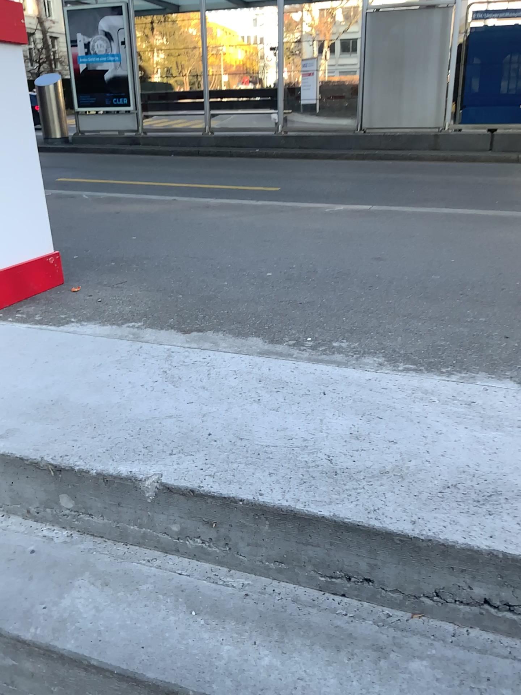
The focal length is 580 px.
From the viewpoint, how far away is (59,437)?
134 centimetres

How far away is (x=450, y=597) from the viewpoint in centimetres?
103

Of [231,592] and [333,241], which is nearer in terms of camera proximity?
[231,592]

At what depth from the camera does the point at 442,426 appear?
1.35 meters

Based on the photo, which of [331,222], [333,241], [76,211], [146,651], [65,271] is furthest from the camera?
[76,211]

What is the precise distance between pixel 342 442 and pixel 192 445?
1.09 feet

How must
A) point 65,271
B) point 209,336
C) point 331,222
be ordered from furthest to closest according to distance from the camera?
point 331,222
point 65,271
point 209,336

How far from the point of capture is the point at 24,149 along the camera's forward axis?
2307 millimetres

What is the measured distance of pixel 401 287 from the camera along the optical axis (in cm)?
243

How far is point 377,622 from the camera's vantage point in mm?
1045

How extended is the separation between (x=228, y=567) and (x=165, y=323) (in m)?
1.04

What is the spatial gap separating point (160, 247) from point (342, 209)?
1.66m

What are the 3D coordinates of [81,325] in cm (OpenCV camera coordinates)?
(-63, -5, 203)

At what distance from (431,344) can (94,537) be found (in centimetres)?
115

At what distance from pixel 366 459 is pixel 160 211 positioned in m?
3.35

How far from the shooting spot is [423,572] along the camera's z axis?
3.40ft

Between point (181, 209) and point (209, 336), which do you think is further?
point (181, 209)

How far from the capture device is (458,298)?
2.28 m

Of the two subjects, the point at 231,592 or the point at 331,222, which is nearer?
the point at 231,592

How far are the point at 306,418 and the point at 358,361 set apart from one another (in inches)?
15.7

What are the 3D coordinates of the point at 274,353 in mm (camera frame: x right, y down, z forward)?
(45, 40, 1778)

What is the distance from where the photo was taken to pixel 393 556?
1.05 meters

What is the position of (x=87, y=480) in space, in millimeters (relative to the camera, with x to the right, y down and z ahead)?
(-375, 306, 1255)
